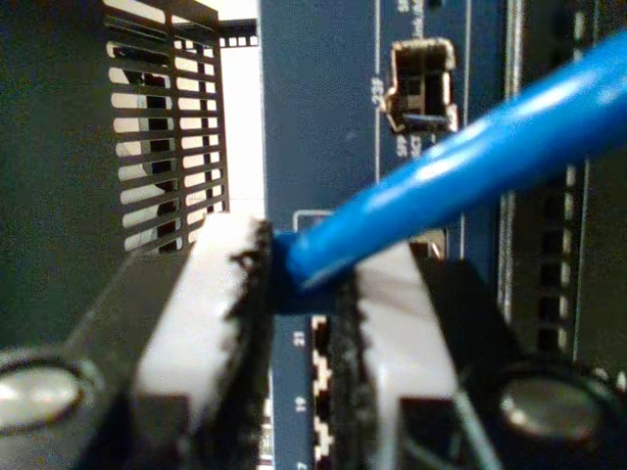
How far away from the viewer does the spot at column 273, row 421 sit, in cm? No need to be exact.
About 12 centimetres from the camera.
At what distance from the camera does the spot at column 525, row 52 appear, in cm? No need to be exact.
The camera is 9 centimetres from the spot at column 525, row 52.
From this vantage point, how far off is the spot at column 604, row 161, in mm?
Estimated at 93 millimetres.
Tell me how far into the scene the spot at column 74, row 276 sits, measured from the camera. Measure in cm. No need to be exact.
Roughly 31 centimetres from the viewpoint.
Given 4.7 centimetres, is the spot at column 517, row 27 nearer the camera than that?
nope
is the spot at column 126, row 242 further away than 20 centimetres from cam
yep
